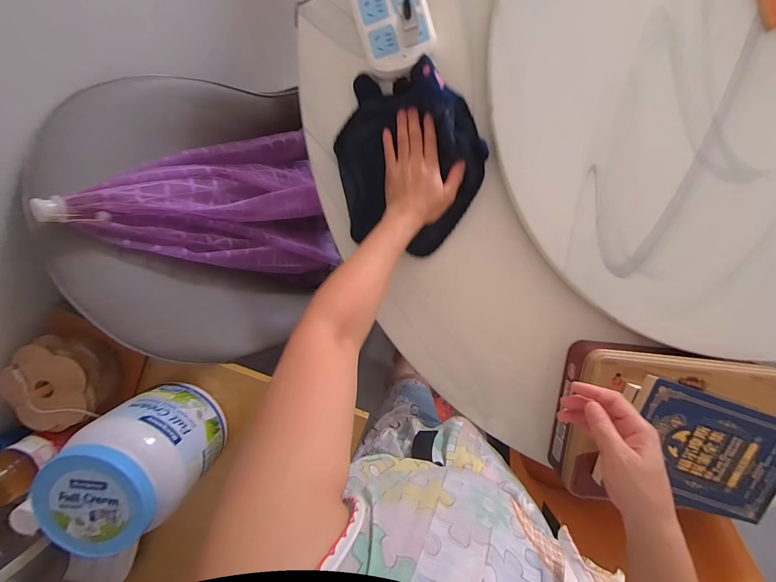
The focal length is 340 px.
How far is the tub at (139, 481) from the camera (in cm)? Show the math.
Endpoints: (52, 543), (204, 391)
True size ≈ 26.3 cm
Size in pixels = sqrt((204 - 52)^2 + (543 - 391)^2) = 215 px
Distance = focal length * true size / size in pixels = 340 * 26.3 / 215 = 41.6 cm
